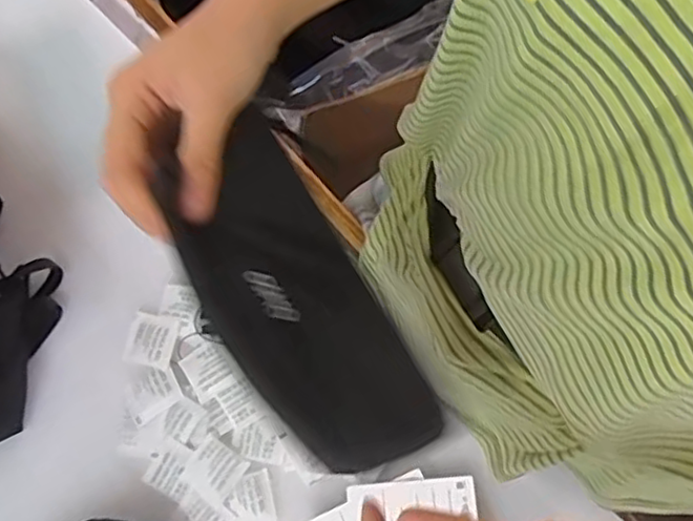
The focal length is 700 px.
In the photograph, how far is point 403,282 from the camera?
0.453m

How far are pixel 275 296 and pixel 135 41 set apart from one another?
0.418 m

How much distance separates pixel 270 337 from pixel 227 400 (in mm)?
209

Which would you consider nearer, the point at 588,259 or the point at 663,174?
the point at 663,174

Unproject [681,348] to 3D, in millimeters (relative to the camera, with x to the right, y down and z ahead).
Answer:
(113, 30, 237)

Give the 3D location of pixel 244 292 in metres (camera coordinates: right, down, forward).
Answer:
(-0.050, 0.016, 0.341)

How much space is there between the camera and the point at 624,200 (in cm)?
23.6

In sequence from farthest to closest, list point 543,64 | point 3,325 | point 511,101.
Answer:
point 3,325, point 511,101, point 543,64

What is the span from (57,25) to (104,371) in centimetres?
32.9

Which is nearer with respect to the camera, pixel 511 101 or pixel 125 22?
pixel 511 101

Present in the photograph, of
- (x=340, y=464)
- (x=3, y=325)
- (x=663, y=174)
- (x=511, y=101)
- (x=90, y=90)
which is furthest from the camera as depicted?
(x=90, y=90)

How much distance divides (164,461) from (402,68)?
0.613 metres

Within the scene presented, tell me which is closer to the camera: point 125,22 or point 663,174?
point 663,174

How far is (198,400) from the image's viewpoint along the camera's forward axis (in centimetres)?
53.0

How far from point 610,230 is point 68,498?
1.490ft

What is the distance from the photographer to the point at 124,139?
33.2 centimetres

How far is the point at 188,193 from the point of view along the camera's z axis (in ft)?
1.088

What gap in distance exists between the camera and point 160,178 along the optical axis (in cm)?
33.2

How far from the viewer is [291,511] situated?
1.689ft

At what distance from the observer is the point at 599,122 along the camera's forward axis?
0.237m

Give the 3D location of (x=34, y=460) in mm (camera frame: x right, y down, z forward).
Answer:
(-238, 152, 533)

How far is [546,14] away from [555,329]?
137 mm

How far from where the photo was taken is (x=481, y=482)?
0.515m
